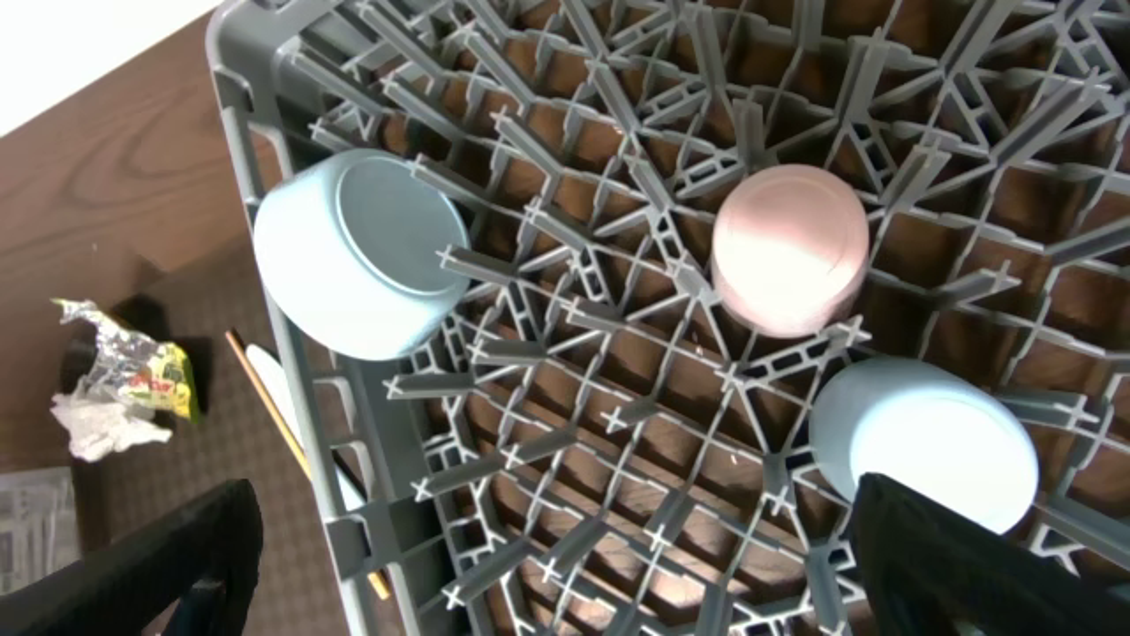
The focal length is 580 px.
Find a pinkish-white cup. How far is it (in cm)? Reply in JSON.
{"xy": [790, 228], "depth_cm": 22.0}
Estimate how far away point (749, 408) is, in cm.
30.8
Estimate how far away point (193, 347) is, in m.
0.468
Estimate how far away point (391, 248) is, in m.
0.288
